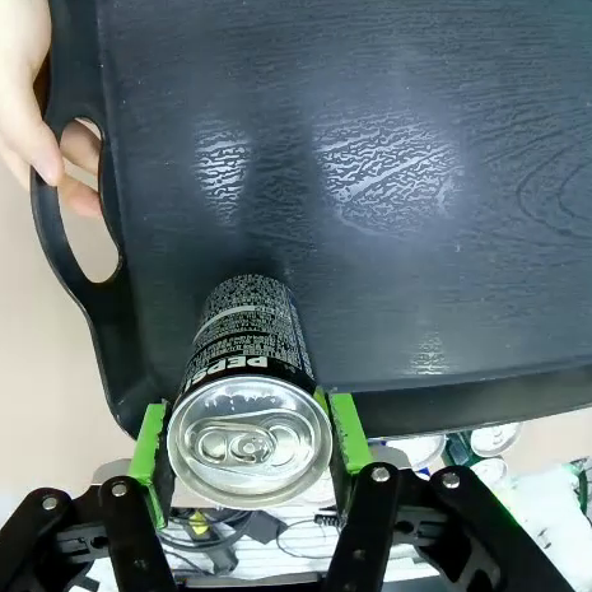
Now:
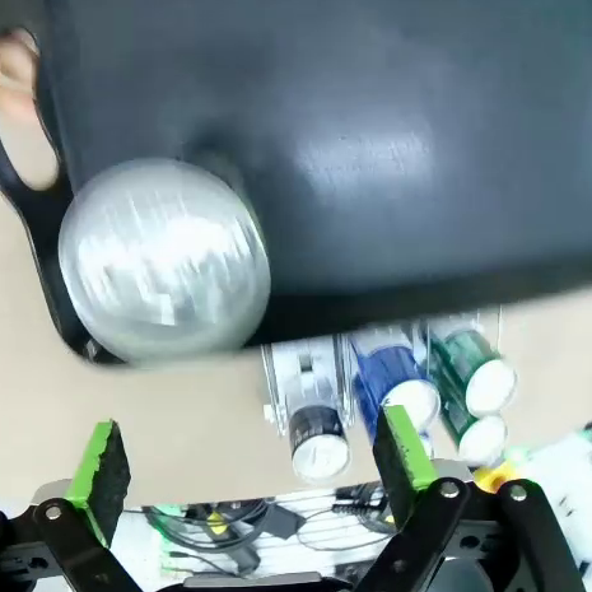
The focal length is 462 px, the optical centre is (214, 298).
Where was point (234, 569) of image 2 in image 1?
[210, 568]
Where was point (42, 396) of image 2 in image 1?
[35, 389]
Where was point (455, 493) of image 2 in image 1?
on the gripper
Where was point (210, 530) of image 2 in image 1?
[191, 529]
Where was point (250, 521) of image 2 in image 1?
[231, 523]
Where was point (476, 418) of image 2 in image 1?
[479, 457]
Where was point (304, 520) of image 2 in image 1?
[286, 526]
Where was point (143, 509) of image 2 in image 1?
hidden
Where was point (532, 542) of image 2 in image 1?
on the gripper
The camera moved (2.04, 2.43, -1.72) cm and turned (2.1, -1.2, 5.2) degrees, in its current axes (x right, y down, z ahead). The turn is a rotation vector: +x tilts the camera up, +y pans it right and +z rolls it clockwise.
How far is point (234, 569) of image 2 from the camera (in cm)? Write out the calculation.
Match in image 1: (210, 568)
Lens distortion: too large to triangulate
Depth ≈ 75.5 cm
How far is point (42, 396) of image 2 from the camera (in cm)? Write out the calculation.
Match in image 1: (35, 389)
Lens distortion: too large to triangulate
Depth ≈ 52.8 cm
